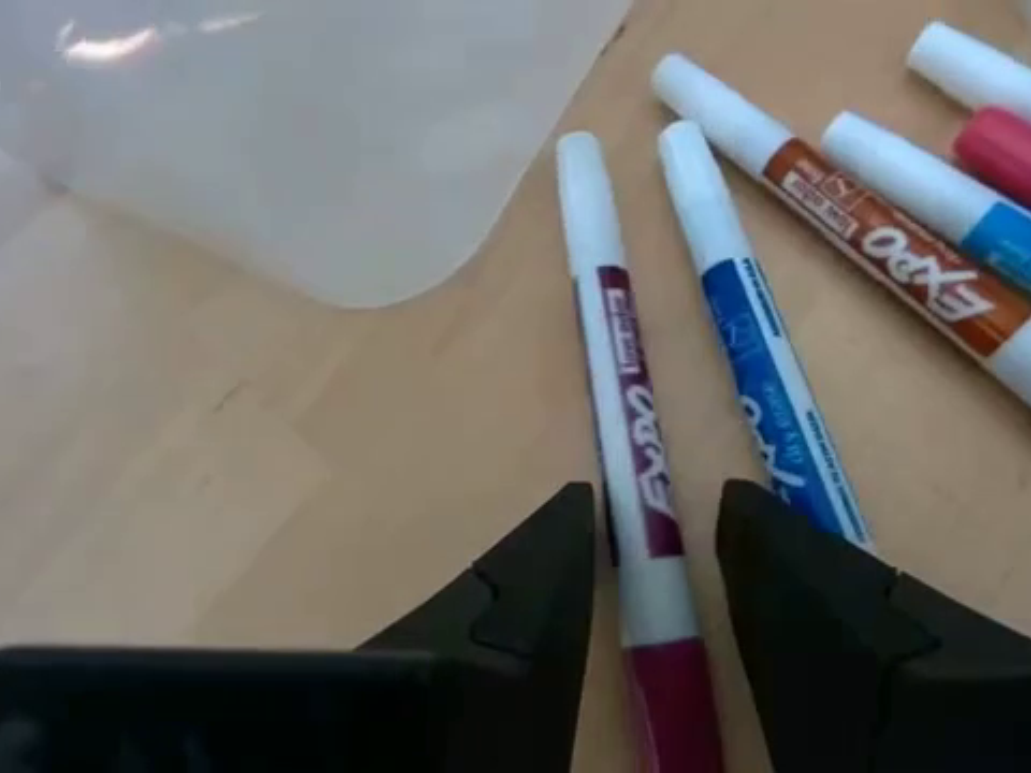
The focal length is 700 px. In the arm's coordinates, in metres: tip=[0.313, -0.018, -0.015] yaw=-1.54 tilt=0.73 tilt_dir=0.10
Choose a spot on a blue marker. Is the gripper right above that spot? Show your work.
Blue marker: pixel (761, 387)
Going straight down, the gripper lands at: (637, 514)
Gap right in the image ≈ 0.019 m
Gap up in the image ≈ 0.016 m
Image right, in the arm's axes = (cos(yaw), sin(yaw)) = (cos(-1.54), sin(-1.54)) = (0.031, -1.000)
Image up, in the arm's axes = (-sin(yaw), cos(yaw)) = (1.000, 0.031)
Move = gap right × image right + gap up × image up = 0.019 × (0.031, -1.000) + 0.016 × (1.000, 0.031) = (0.017, -0.019) m
New position = tip + move = (0.313, -0.018) + (0.017, -0.019) = (0.330, -0.037) m
Distance to move = √(0.017² + (-0.019)²) = 0.025 m
Lined up (within 0.02 m)? 0.025 ≥ 0.02, so no
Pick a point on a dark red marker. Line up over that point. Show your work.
Dark red marker: pixel (613, 398)
Going straight down, the gripper lands at: (637, 514)
Gap right in the image ≈ -0.004 m
Gap up in the image ≈ 0.016 m
Image right, in the arm's axes = (cos(yaw), sin(yaw)) = (cos(-1.54), sin(-1.54)) = (0.031, -1.000)
Image up, in the arm's axes = (-sin(yaw), cos(yaw)) = (1.000, 0.031)
Move = gap right × image right + gap up × image up = -0.004 × (0.031, -1.000) + 0.016 × (1.000, 0.031) = (0.016, 0.004) m
New position = tip + move = (0.313, -0.018) + (0.016, 0.004) = (0.329, -0.014) m
Distance to move = √(0.016² + 0.004²) = 0.016 m
Lined up to begin with (within 0.02 m)? 0.016 < 0.02, so yes
